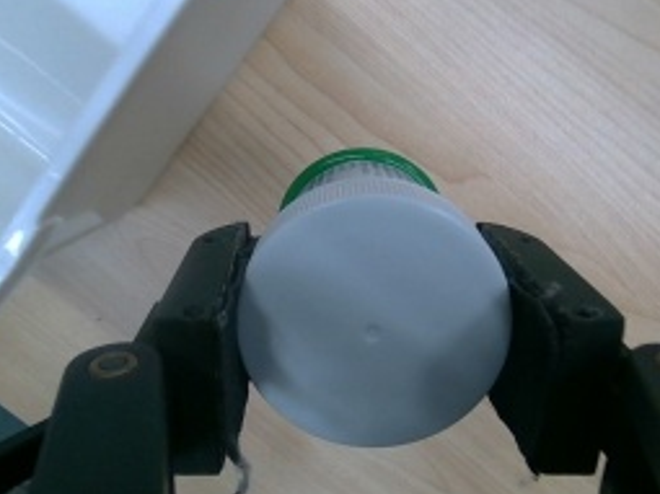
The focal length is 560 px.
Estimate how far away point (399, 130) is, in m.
0.25
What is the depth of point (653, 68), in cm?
23.7
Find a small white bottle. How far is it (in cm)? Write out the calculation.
Pixel: (374, 303)
Endpoints: (277, 217), (471, 411)
Size in the image = √((471 - 277)² + (411 - 217)²) = 274 px
Real size ≈ 4.2 cm
Distance = focal length · real size / size in the image = 560 · 4.2 / 274 = 8.6 cm
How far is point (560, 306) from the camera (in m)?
0.07
